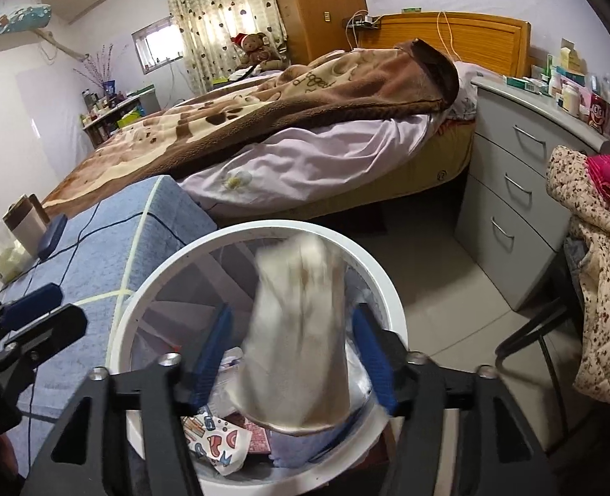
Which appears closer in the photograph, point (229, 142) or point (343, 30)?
point (229, 142)

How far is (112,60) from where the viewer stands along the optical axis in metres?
1.506

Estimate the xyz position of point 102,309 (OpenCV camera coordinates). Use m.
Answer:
(-0.215, 0.067, 0.207)

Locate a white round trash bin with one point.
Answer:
(128, 327)

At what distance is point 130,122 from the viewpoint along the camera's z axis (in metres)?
1.740

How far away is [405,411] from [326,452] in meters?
0.084

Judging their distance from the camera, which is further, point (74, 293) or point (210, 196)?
point (210, 196)

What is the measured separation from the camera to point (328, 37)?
55.64 inches

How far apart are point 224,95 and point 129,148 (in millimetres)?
637

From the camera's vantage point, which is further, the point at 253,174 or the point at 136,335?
the point at 253,174

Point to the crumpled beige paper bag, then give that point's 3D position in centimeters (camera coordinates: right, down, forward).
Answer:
[299,339], at (-0.2, 4.0, 10.8)

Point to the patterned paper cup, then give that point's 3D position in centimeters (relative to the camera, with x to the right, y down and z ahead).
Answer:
[216, 440], at (-5.2, 11.9, 11.9)

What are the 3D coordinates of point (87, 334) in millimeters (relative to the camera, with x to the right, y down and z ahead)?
(-225, 93, 186)

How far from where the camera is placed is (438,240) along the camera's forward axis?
0.835 metres

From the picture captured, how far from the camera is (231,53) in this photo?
1895 mm

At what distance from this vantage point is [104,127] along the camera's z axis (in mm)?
1731

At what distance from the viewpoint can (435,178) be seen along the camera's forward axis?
0.656 m

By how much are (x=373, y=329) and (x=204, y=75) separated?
2.719m

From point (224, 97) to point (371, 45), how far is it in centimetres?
108.0

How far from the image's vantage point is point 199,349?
0.082 meters
